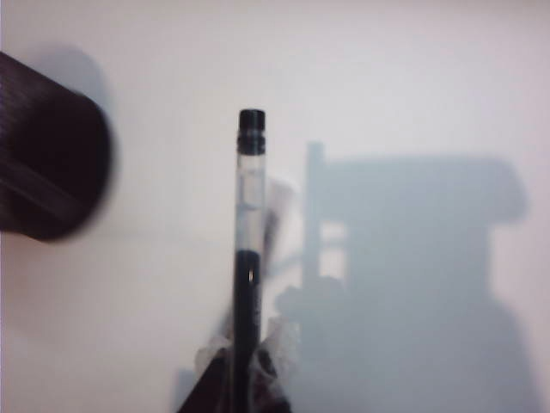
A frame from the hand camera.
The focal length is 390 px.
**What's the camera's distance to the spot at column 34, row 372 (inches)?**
8.2 in.

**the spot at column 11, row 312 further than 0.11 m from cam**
Yes.

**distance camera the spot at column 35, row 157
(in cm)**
17.6 cm.

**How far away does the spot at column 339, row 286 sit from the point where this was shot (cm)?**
15.9 cm.

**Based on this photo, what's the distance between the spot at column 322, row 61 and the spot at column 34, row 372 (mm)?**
215 mm.

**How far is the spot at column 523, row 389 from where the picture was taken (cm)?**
13.4 cm.

